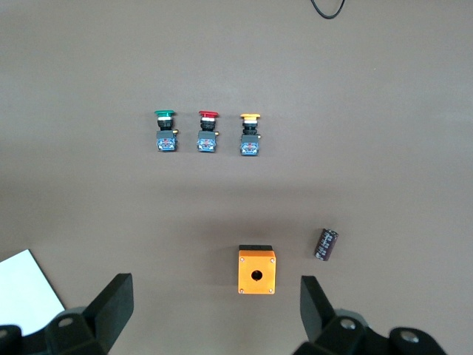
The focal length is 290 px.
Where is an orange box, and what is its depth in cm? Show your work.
Pixel: (256, 259)
Edges: (256, 293), (257, 245)
Apparent size = sqrt((257 - 256)**2 + (293 - 245)**2) = 48 px
Physical size ~ 9.5 cm
Distance = focal length * physical size / apparent size = 290 * 9.5 / 48 = 57.4 cm
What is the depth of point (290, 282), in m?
0.63
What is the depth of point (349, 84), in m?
0.57
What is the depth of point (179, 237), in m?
0.61
